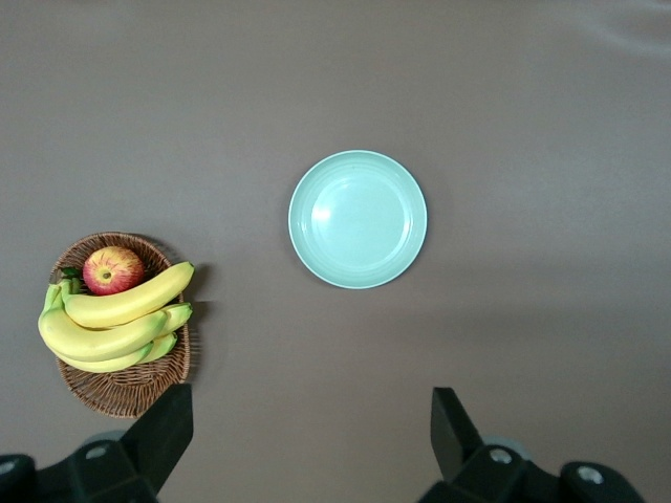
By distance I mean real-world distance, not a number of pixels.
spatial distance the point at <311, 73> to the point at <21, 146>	17.9 inches
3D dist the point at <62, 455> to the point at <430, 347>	23.9 inches
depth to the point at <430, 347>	24.2 inches
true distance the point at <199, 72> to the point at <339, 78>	8.2 inches
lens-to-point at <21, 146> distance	24.1 inches
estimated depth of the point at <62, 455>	25.3 inches
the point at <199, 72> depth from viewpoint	23.6 inches
